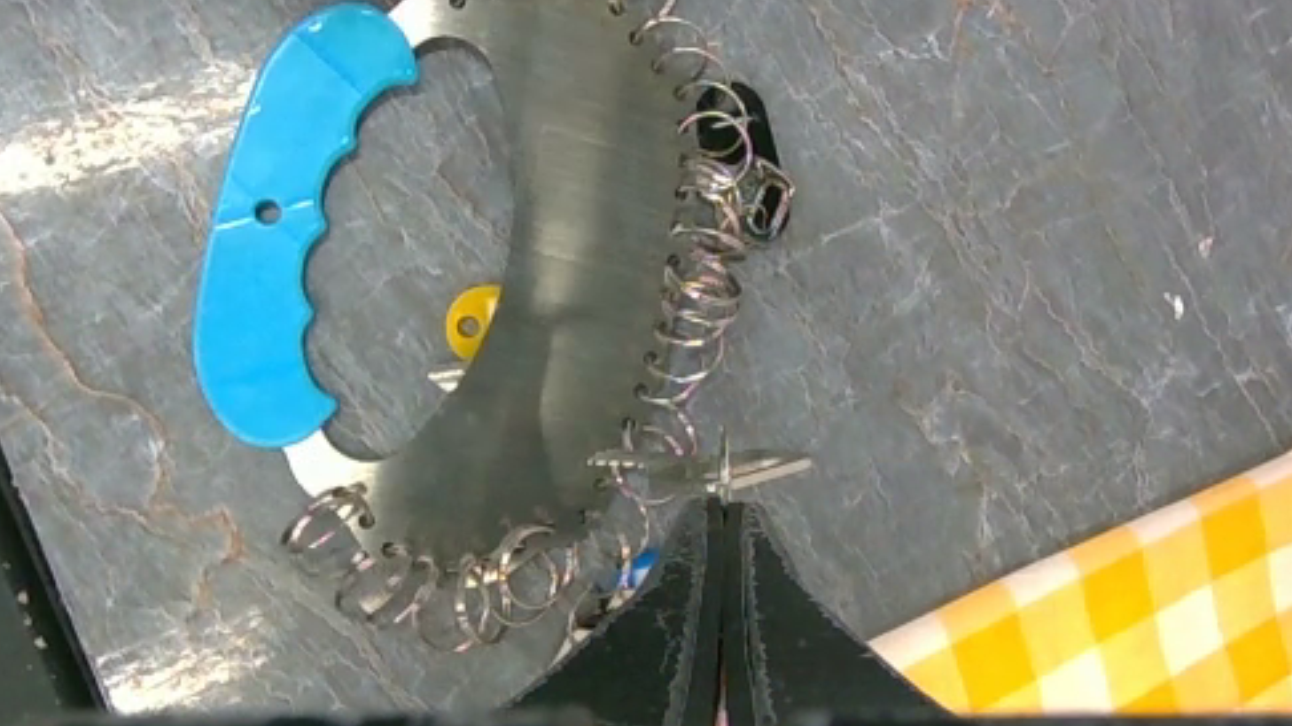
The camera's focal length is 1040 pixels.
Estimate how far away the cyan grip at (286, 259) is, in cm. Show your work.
Physical size ≈ 11.7 cm
Edges: (242, 439), (350, 3)
Size in pixels = sqrt((350 - 242)^2 + (439 - 3)^2) = 449 px
Distance from the camera = focal length * physical size / size in pixels = 1040 * 11.7 / 449 = 27.1 cm
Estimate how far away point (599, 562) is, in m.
0.30
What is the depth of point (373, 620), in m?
0.28
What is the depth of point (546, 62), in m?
0.29
